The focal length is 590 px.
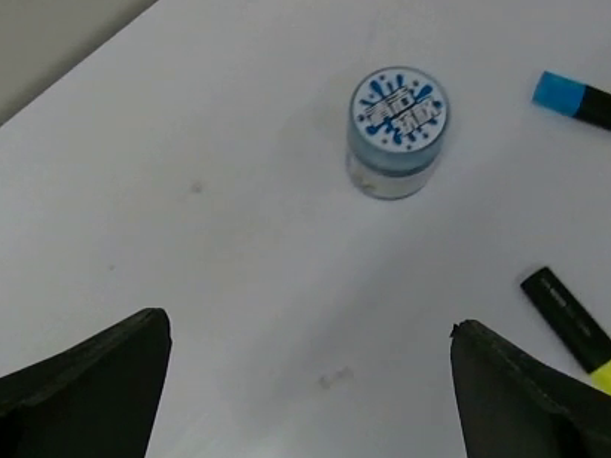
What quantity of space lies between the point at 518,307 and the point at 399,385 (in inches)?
3.87

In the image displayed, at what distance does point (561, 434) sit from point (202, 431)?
331 mm

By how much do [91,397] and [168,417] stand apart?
0.954 feet

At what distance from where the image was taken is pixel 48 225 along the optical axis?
0.423 m

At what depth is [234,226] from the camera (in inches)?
16.46

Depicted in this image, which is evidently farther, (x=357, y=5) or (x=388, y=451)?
(x=357, y=5)

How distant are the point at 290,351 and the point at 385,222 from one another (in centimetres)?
11.3

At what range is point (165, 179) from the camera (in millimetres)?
432

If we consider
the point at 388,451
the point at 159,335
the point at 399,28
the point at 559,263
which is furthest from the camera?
the point at 399,28

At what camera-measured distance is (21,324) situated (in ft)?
1.313

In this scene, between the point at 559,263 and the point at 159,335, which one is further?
the point at 559,263

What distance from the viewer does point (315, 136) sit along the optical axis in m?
0.439

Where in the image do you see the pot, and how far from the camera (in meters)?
(397, 128), 0.359 meters

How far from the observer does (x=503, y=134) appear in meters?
0.433

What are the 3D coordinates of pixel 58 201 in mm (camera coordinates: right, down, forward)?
(-178, -19, 429)

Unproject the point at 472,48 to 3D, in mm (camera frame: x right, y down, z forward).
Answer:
(130, -141, 459)

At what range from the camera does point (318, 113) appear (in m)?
0.445

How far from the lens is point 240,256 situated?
1.347 ft
